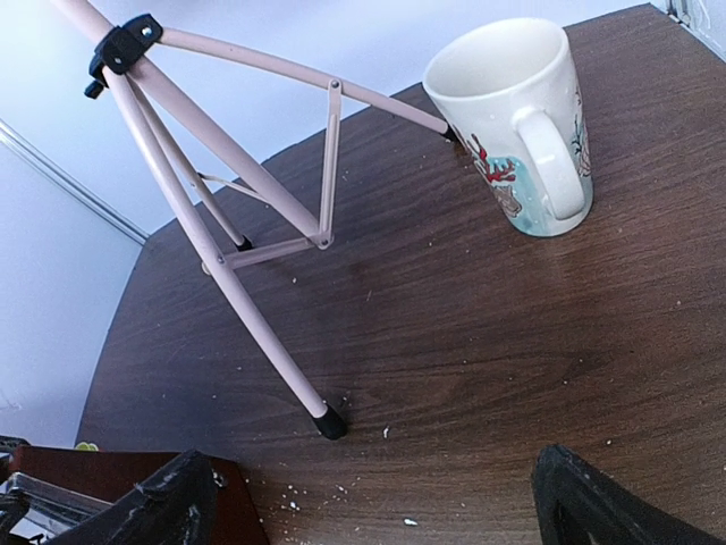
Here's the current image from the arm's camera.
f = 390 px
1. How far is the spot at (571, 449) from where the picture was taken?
0.187 metres.
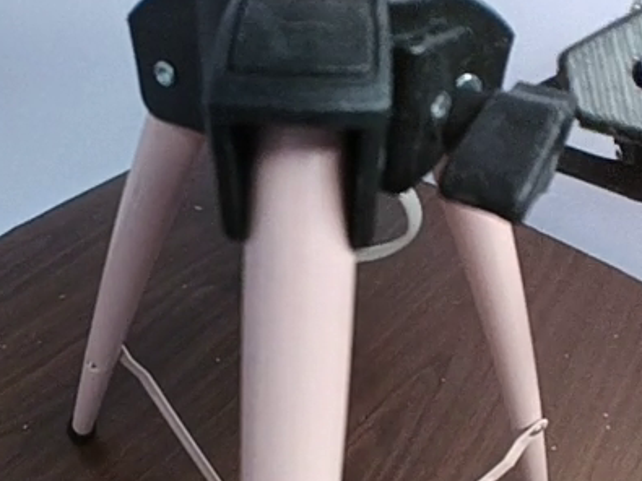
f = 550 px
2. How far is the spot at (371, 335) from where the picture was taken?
0.418 metres.
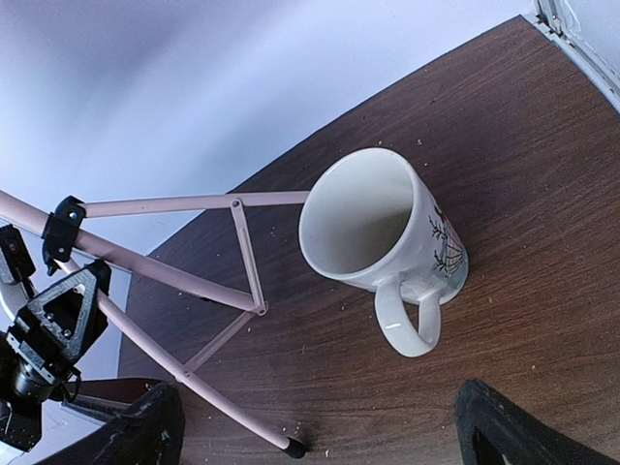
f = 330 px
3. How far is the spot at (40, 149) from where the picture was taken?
0.500 metres.
